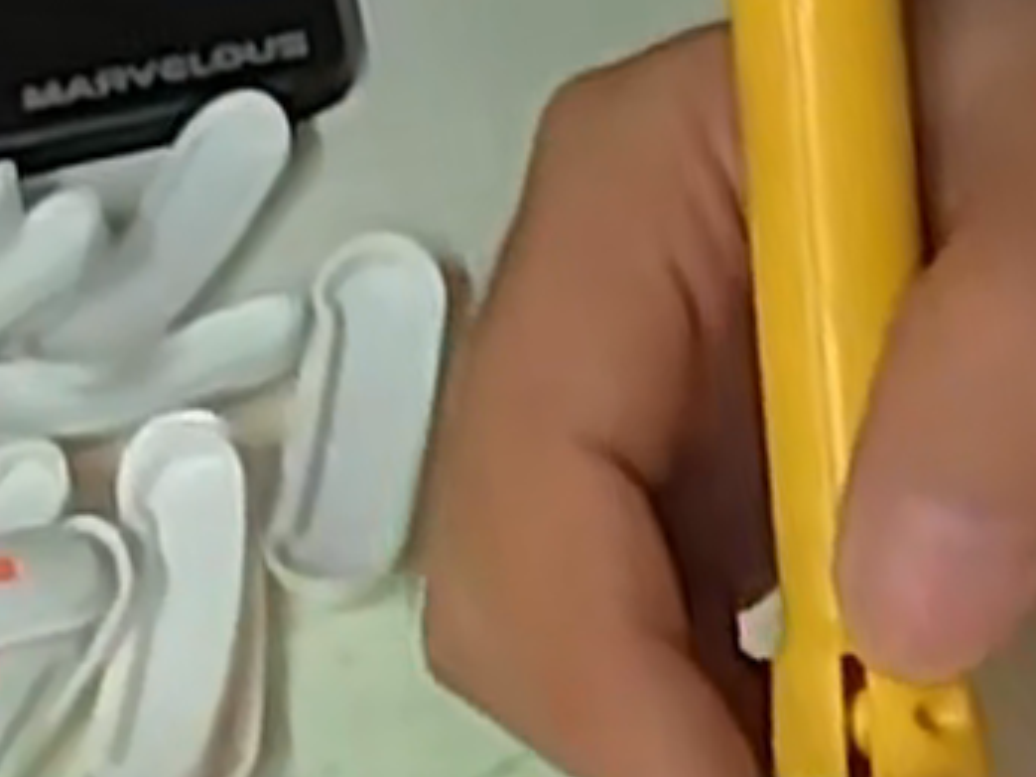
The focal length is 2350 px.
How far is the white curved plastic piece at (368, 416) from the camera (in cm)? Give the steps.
Edge pixels: (394, 234), (327, 602)
Real span ≈ 6.3 cm
Apparent span = sqrt((394 - 327)^2 + (602 - 234)^2) = 374 px
Depth = focal length * real span / apparent span = 2350 * 6.3 / 374 = 39.6 cm
